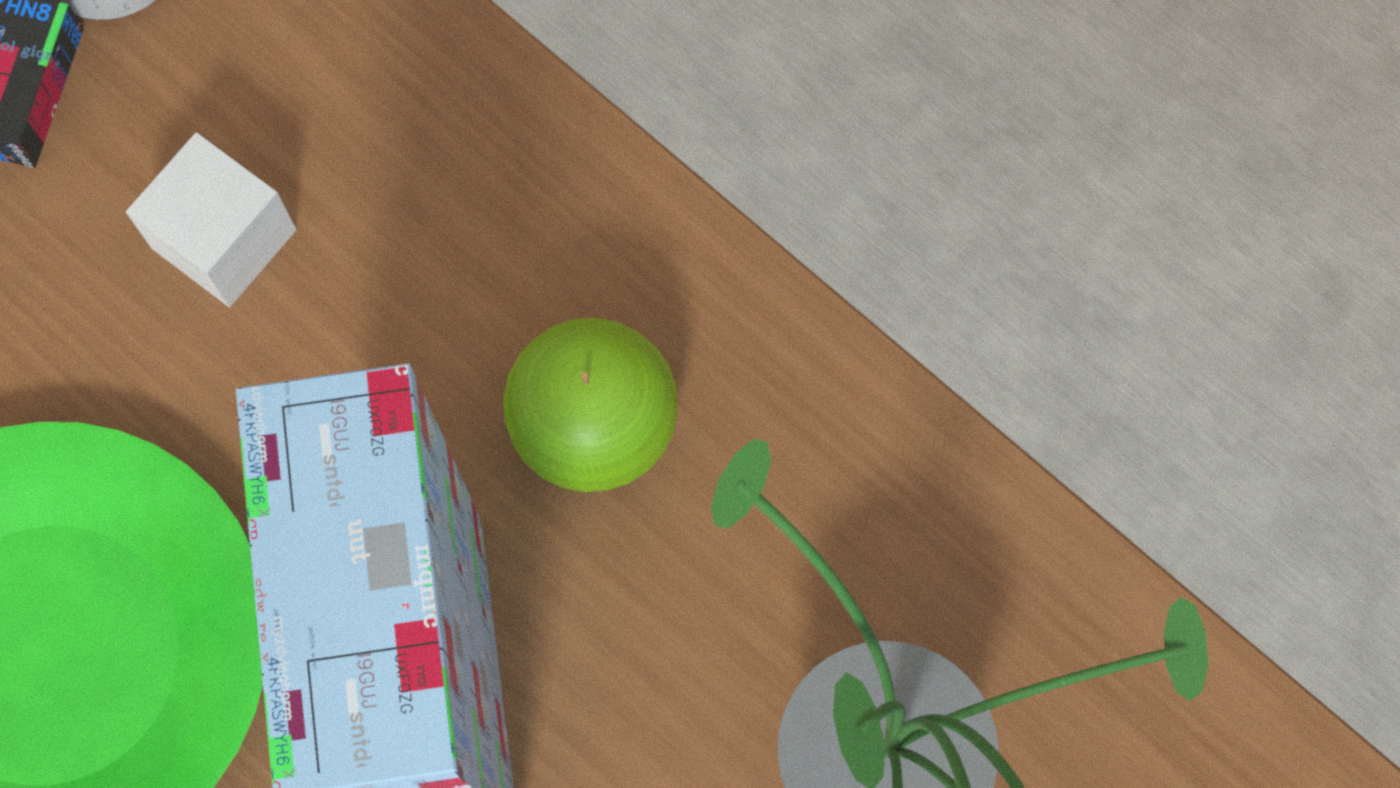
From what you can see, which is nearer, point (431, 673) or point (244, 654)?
point (431, 673)

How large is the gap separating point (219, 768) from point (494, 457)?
18.5cm

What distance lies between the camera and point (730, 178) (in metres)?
1.89

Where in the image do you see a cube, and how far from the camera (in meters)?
[212, 219], 1.035 meters

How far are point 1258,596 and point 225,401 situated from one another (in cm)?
98.5

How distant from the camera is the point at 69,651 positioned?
102.5cm

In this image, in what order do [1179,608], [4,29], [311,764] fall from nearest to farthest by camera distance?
[311,764] → [1179,608] → [4,29]

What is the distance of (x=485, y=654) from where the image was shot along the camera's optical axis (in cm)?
96.0

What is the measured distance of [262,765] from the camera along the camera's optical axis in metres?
1.01

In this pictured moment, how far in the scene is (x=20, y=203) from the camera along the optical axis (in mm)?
1091

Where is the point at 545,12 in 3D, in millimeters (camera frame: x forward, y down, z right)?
(1930, -322, -130)

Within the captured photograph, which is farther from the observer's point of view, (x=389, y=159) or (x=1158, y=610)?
(x=389, y=159)

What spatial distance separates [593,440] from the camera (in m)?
0.99

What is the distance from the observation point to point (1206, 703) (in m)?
1.02

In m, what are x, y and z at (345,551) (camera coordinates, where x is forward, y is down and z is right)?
(0.792, 0.054, -0.123)

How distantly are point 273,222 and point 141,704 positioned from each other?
0.743 feet

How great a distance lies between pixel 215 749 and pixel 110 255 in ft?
0.81

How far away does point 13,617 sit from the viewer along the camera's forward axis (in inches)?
40.54
